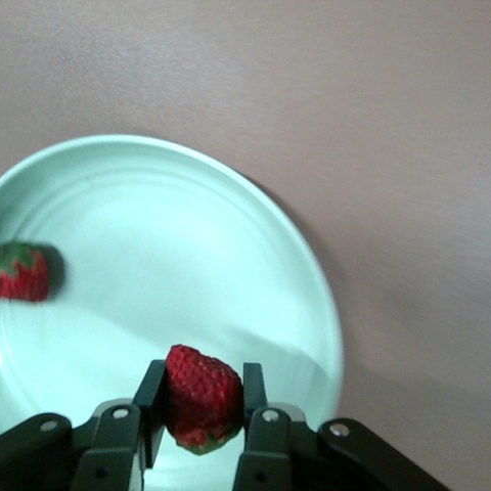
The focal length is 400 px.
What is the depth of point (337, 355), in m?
0.169
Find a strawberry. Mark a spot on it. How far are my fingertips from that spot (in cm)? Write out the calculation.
Where the fingertips would meet: pixel (205, 399), depth: about 16.4 cm
Strawberry: pixel (203, 396), depth: about 13.6 cm
Ahead = object depth - fingertip depth = 13.6 - 16.4 = -2.8 cm
Right of the fingertips: about 0.1 cm
Down from the fingertips: about -1.2 cm
Straight-line distance = sqrt(ahead^2 + right^2 + down^2) = sqrt((-2.8)^2 + 0.1^2 + (-1.2)^2) = 3.0 cm
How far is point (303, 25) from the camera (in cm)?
16.9
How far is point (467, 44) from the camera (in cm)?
15.9
